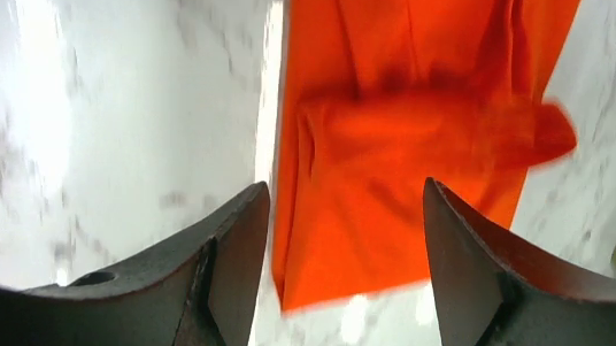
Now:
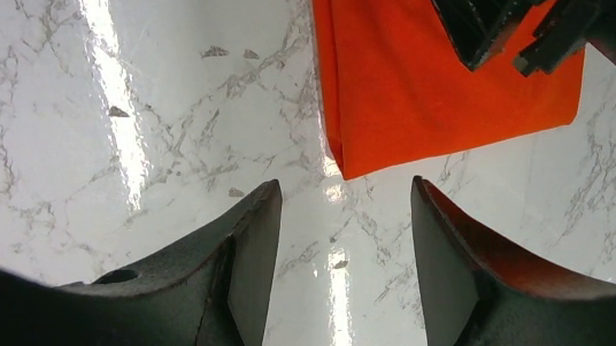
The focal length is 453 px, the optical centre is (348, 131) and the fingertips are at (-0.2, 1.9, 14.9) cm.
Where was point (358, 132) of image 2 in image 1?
[302, 270]
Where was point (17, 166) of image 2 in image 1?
out of view
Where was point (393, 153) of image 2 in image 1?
[331, 291]
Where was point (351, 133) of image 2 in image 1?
[295, 271]
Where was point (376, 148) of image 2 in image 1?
[316, 286]
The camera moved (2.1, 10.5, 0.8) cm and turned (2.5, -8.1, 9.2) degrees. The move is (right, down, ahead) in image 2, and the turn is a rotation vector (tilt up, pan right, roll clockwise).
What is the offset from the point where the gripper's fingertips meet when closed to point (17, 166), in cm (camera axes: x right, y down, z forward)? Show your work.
Same point in image 1: out of view, so can't triangulate
Depth ≈ 24.1 cm
Right of the camera ≈ -17.9 cm
Down from the camera ≈ 1.9 cm
From the fingertips = (right, down, depth) - fingertips = (-17.9, 1.9, 24.1) - (-0.2, 1.9, 14.9) = (-17.7, 0.0, 9.2) cm
Would the fingertips close on that exact spot? no
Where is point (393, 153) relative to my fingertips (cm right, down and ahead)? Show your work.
Same point in image 1: (331, 291)
Lens distortion: small
Without the rotation = (331, 291) rotated by (-2.5, 8.1, -9.2) degrees = (423, 311)
Disparity in y = 311 - 153 = 158 px
Pixels from centre = 311 - 131 = 180 px
Depth = (focal length × move down - pixels from centre × move ahead) / disparity = (453 × 10.5 - 180 × 0.8) / 158 = (4756.5 - 144) / 158 = 4612.5 / 158 = 29.2 cm
Right of the camera = (x - centre x) × depth / focal length = (393 - 348) × 29.2 / 453 = 2.9 cm
Down from the camera = (y - centre y) × depth / focal length = (153 - 131) × 29.2 / 453 = 1.4 cm
From the fingertips = (right, down, depth) - fingertips = (2.9, 1.4, 29.2) - (-0.2, 1.9, 14.9) = (3.1, -0.5, 14.3) cm
Would the fingertips close on that exact spot? no
